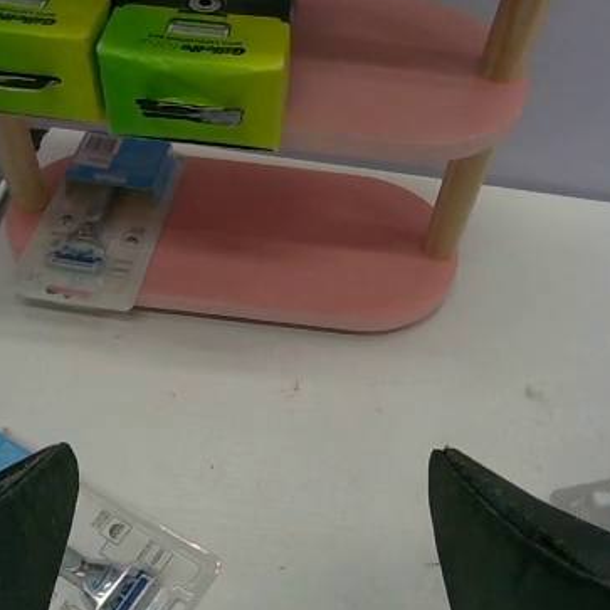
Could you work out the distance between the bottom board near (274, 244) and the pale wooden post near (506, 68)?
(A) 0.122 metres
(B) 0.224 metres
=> B
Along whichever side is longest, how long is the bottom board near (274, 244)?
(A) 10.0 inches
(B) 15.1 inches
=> A
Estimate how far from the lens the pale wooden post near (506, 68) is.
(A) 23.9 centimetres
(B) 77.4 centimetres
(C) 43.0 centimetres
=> C
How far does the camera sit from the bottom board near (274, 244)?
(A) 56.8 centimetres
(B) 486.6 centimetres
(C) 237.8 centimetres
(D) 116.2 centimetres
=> A
